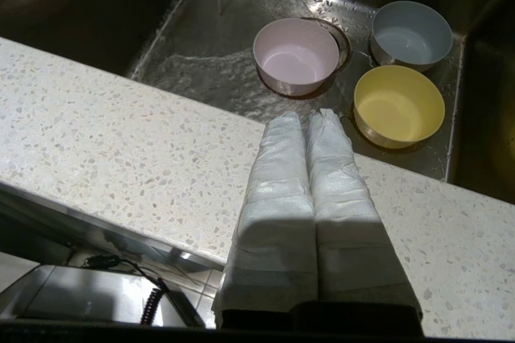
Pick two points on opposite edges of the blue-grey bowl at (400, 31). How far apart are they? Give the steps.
Actual size ≈ 12.4 cm
Opposite edges: (372, 24), (452, 46)
Apparent size = √((452 − 372)² + (46 − 24)²) = 83 px
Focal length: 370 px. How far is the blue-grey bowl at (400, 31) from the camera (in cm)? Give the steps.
Depth = focal length × actual size / apparent size = 370 × 12.4 / 83 = 55.3 cm
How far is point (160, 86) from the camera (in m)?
0.545
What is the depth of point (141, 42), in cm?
56.4
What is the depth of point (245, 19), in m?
0.607
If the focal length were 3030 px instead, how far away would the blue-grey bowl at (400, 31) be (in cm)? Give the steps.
Depth = focal length × actual size / apparent size = 3030 × 12.4 / 83 = 452.7 cm
